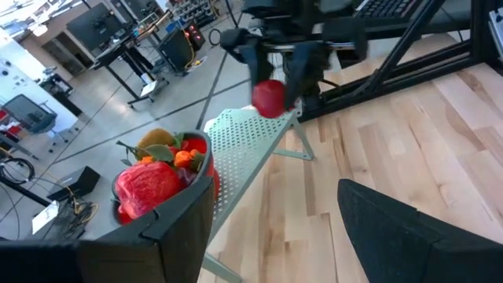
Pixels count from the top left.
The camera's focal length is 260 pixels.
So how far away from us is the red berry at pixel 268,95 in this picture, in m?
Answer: The depth is 0.301 m.
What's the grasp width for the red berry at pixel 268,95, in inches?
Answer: 1.6 in wide.
